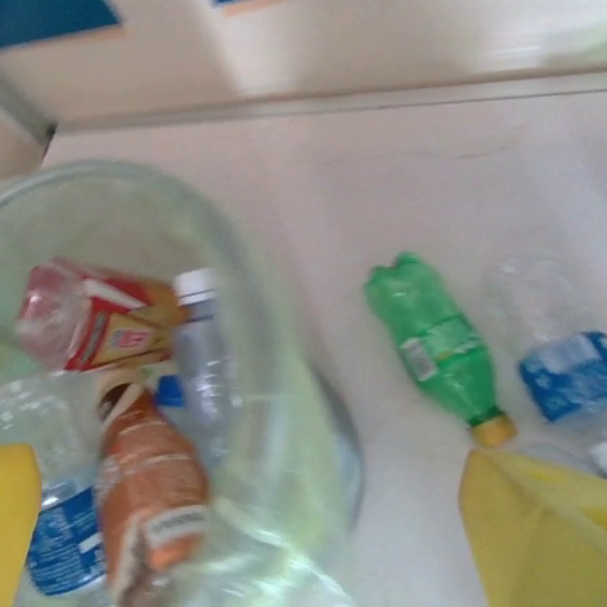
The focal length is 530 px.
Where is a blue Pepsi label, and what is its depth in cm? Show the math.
Location: (575, 372)
Opposite edges: (565, 339), (590, 409)
Apparent size = √((590 − 565)² + (409 − 339)²) = 74 px
Actual size ≈ 4.7 cm
Distance = focal length × actual size ÷ apparent size = 530 × 4.7 ÷ 74 = 33.7 cm
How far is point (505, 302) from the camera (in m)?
0.397
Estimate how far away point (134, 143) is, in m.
0.727
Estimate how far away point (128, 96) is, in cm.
74.5
